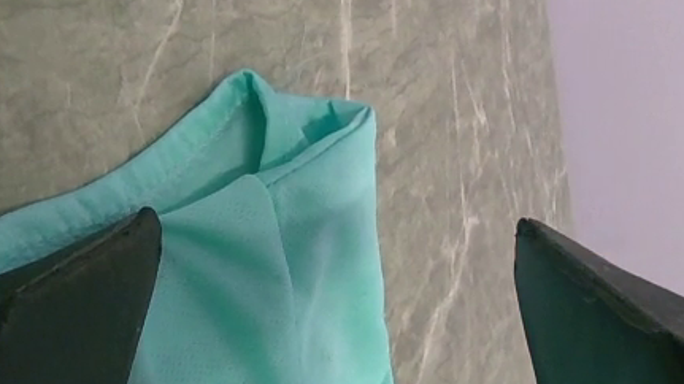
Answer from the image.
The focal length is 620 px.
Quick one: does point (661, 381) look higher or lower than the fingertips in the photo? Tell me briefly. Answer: In the photo, point (661, 381) appears lower than the fingertips.
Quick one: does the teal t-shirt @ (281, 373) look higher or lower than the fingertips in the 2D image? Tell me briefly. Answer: The teal t-shirt @ (281, 373) is lower in the 2D image.
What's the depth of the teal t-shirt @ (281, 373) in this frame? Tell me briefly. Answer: The camera sees the teal t-shirt @ (281, 373) at a depth of 172 millimetres.
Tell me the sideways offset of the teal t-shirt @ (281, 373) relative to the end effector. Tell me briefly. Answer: Measured left/right from the fingertips, the teal t-shirt @ (281, 373) sits 15 millimetres to the left.
